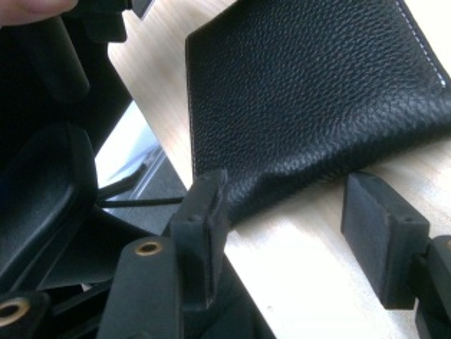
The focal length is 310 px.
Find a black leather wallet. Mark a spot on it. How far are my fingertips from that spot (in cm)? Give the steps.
Where the fingertips would meet: at (282, 190), depth ~ 11.2 cm
Black leather wallet: at (325, 92), depth ~ 10.9 cm
Forward = object depth - fingertip depth = 10.9 - 11.2 = -0.3 cm
Right of the fingertips ~ 1.5 cm
Down from the fingertips ~ -3.4 cm
Distance = sqrt(forward**2 + right**2 + down**2) = sqrt((-0.3)**2 + 1.5**2 + (-3.4)**2) = 3.7 cm
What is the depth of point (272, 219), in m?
0.13
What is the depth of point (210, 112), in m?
0.14
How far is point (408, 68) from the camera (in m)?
0.10
